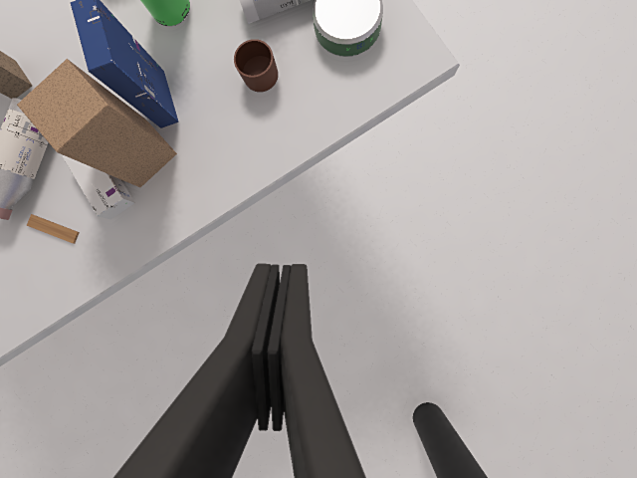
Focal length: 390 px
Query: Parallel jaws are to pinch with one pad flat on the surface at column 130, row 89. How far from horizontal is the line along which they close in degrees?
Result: 0
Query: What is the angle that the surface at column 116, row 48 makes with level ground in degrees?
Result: 90
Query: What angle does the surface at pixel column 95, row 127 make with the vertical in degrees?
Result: 0
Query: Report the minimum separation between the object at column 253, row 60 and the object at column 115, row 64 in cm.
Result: 9.6
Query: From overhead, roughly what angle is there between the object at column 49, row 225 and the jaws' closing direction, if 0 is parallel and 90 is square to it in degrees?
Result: 20
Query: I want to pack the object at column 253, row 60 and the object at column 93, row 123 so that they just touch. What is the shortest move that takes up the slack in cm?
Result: 12.4
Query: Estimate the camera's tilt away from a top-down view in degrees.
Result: 7
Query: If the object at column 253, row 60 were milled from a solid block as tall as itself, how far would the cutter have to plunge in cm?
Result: 3.1
